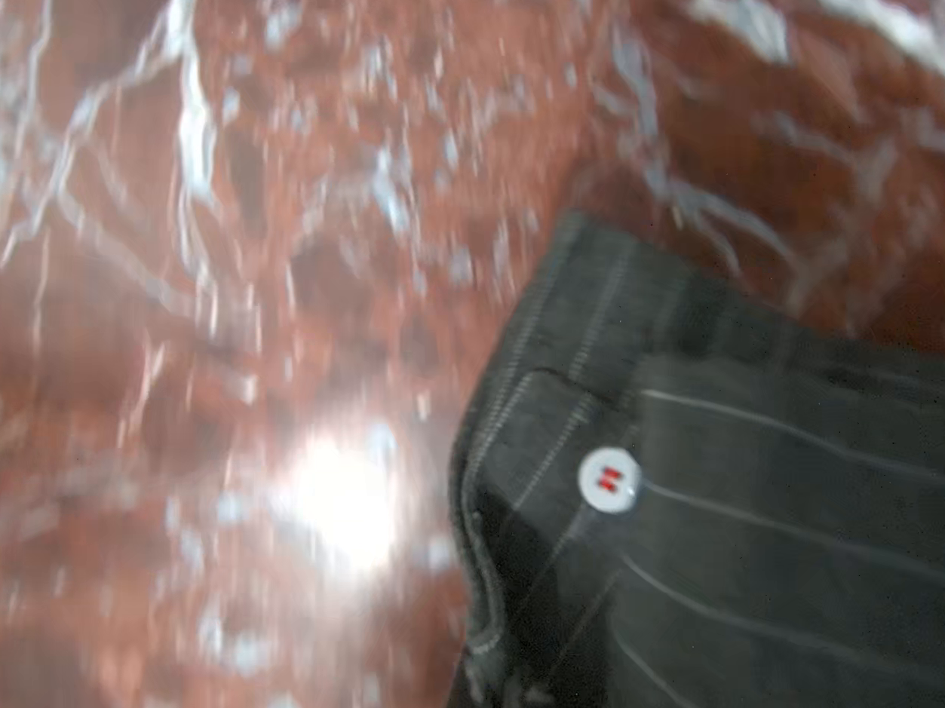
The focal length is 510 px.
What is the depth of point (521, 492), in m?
0.099
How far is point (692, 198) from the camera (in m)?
0.101
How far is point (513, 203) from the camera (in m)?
0.103
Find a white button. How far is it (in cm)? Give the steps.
Pixel: (606, 471)
Edges: (579, 474), (638, 484)
Apparent span = √((638 − 579)² + (484 − 474)²) = 60 px
Physical span ≈ 1.1 cm
Depth = focal length × physical span ÷ apparent span = 510 × 1.1 ÷ 60 = 9.3 cm
